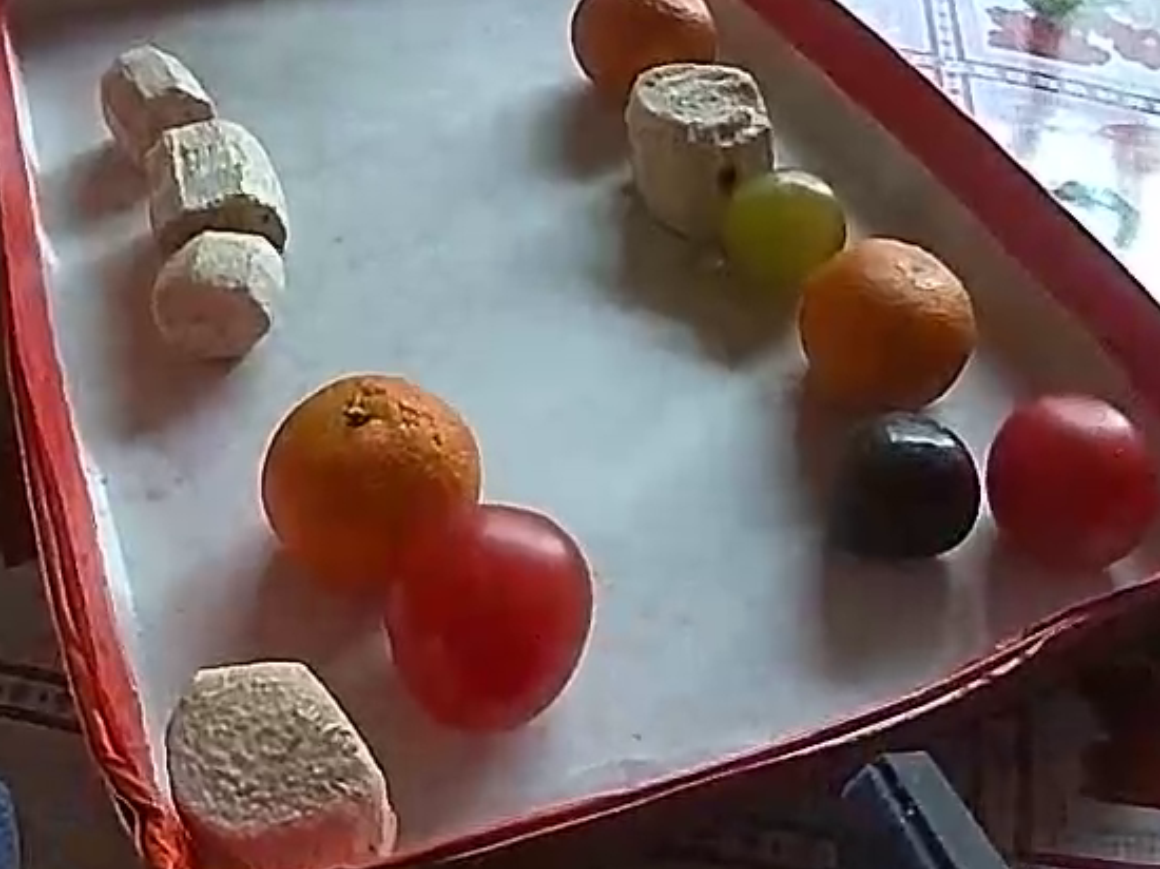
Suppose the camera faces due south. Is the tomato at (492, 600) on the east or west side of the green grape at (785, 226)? east
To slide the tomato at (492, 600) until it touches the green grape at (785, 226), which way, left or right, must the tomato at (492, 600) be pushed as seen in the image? right
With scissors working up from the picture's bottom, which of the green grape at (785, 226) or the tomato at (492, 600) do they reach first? the tomato
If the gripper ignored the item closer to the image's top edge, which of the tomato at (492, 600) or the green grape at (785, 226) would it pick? the tomato
